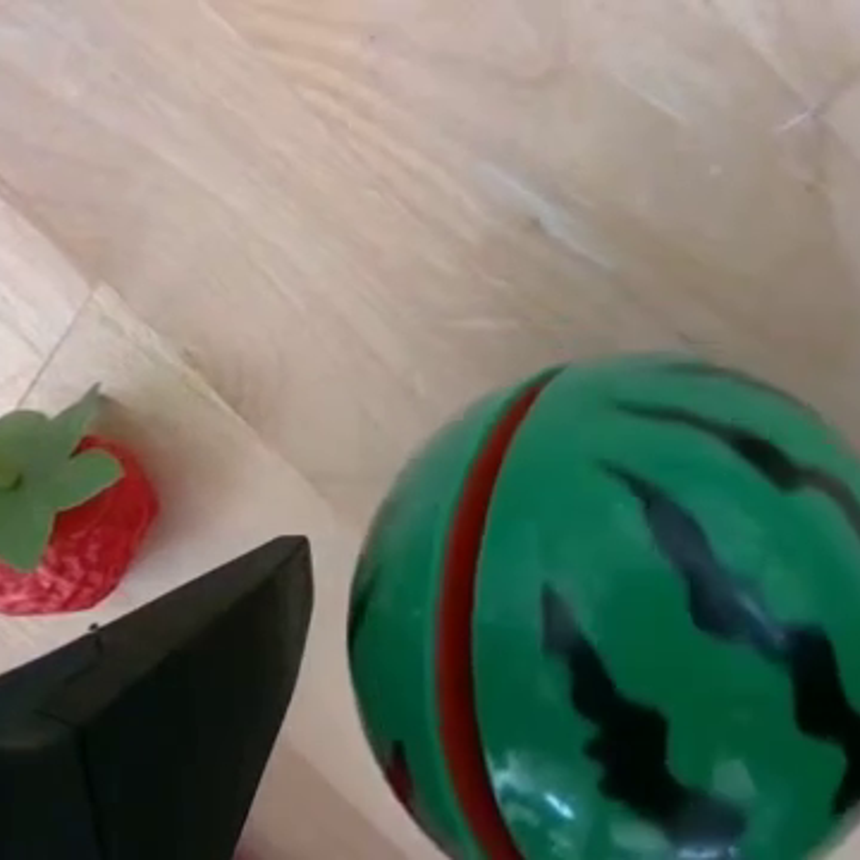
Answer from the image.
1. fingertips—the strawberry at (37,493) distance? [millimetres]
about 83 millimetres
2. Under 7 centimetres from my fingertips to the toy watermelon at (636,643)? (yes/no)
yes
